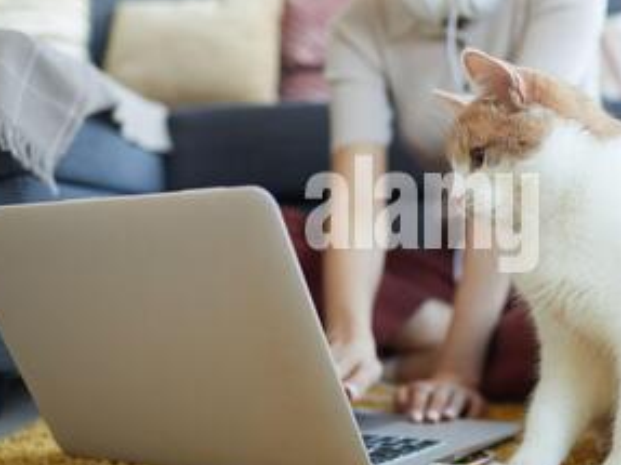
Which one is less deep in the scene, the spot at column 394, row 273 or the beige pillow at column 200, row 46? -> spot at column 394, row 273
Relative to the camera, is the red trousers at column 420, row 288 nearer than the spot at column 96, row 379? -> no
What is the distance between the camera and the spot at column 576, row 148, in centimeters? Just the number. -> 156.0
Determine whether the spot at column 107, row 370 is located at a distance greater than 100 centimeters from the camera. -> yes
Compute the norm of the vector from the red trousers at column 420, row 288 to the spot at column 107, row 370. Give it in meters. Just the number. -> 0.731
